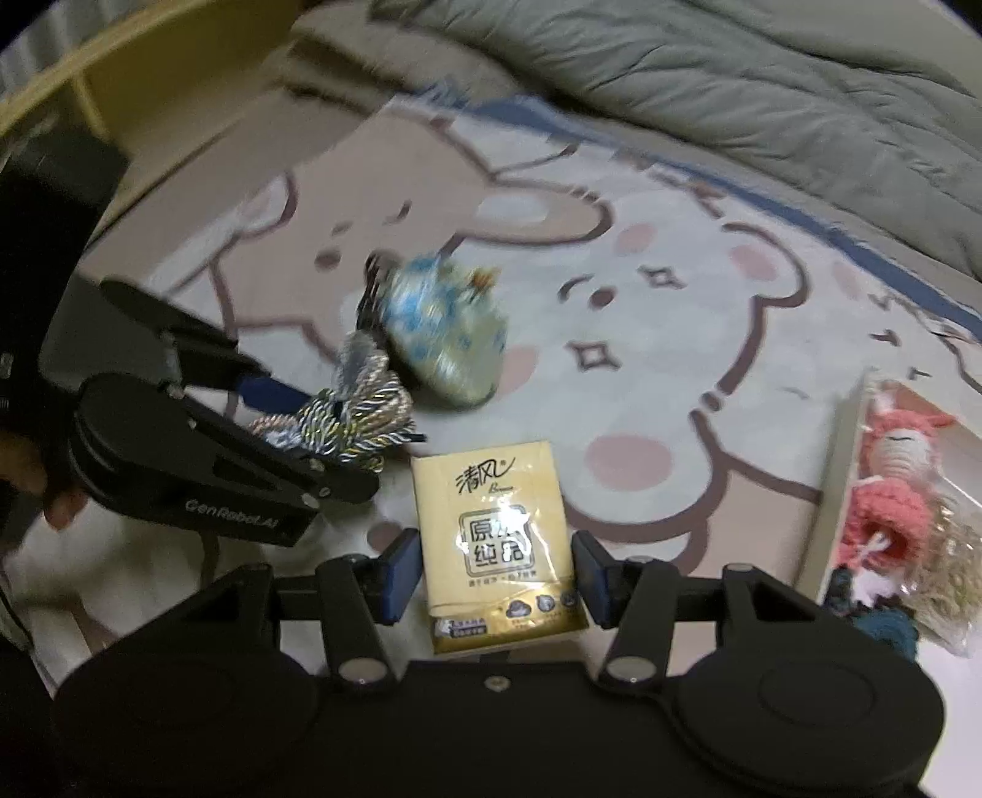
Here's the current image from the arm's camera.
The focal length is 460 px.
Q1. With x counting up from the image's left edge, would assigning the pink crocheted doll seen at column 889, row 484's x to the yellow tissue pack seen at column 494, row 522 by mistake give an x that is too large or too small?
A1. too large

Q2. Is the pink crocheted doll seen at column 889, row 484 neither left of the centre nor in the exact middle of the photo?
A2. yes

